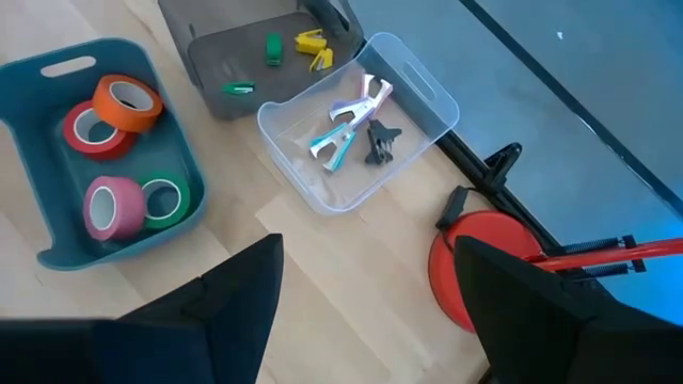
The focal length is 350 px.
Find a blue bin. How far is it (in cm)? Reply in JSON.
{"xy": [43, 91], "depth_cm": 34.1}
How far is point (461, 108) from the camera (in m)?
1.539
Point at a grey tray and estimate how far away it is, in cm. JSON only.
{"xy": [213, 64], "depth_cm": 43.7}
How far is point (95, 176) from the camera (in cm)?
37.1
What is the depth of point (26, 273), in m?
0.340
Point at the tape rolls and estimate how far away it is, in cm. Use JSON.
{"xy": [129, 101], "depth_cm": 37.2}
